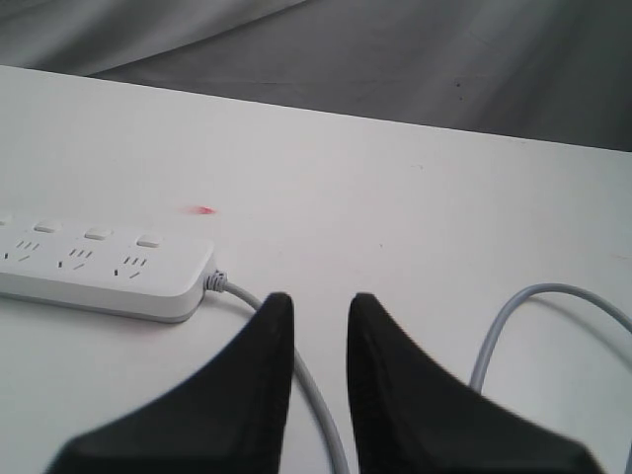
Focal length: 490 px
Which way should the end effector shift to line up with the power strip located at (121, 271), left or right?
left

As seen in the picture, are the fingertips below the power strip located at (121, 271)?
yes

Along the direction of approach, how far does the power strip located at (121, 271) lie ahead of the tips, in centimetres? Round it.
22

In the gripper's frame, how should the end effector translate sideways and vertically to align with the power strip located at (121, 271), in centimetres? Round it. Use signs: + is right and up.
(-14, -9)

